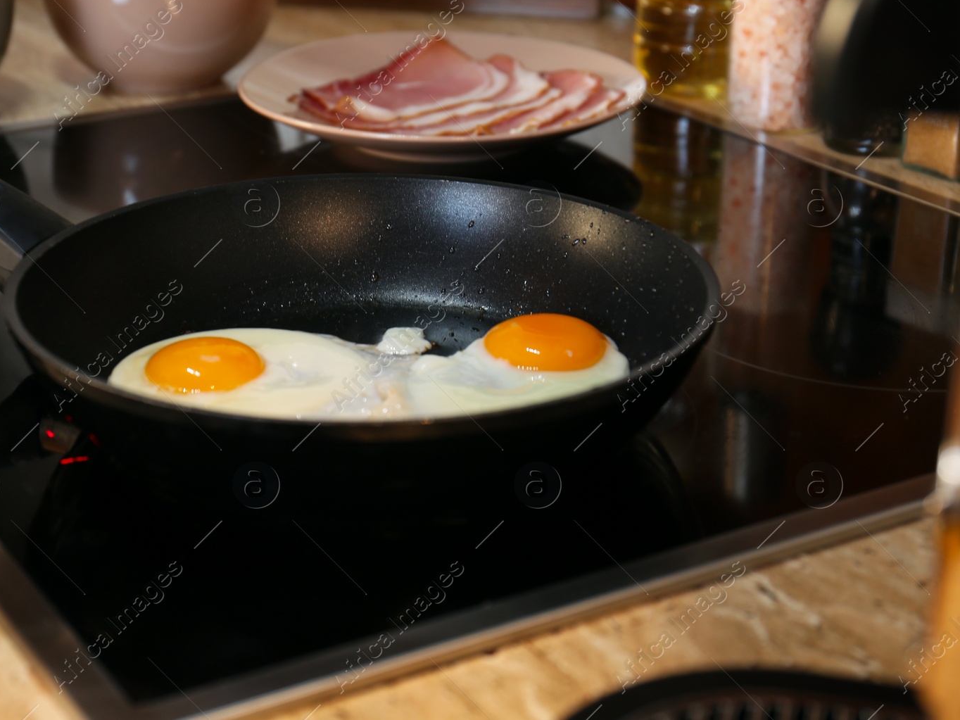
Longest visible extent of the pink ceramic plate at pixel [376, 55]?
A: 23 millimeters
B: 49 millimeters
C: 104 millimeters
D: 223 millimeters
=> D
how long is the thing, the pan rim at pixel [345, 426]
A: 51 millimeters
B: 110 millimeters
C: 23 millimeters
D: 239 millimeters
=> D
Work out how long the plate of bacon at pixel [440, 93] is.
A: 732 millimeters
B: 213 millimeters
C: 115 millimeters
D: 395 millimeters
=> B
